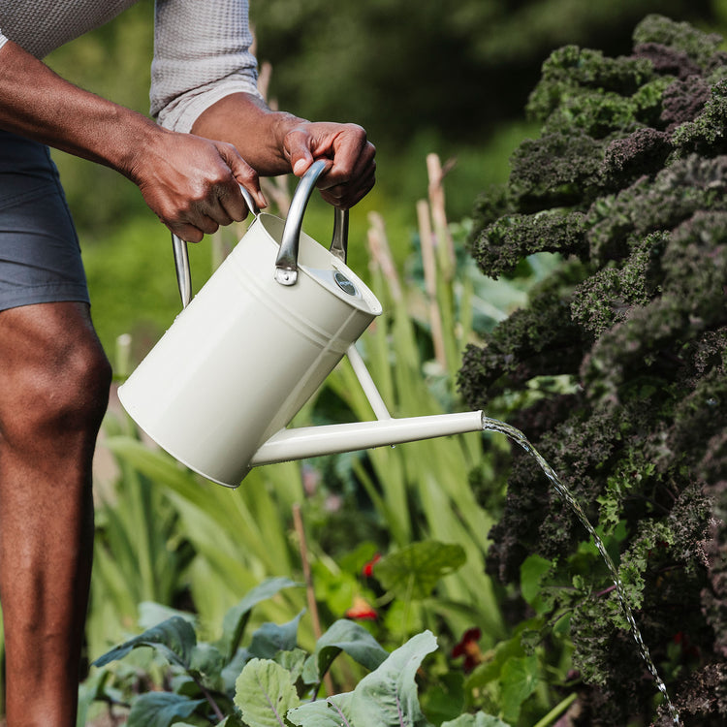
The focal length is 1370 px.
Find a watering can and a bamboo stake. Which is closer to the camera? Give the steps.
Watering can: pixel (267, 355), depth ≈ 133.9 cm
Bamboo stake: pixel (430, 279), depth ≈ 245.3 cm
Depths: 133.9 < 245.3
Answer: watering can
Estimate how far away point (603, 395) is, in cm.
111.0
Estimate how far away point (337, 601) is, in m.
2.149
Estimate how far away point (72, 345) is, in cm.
147.2
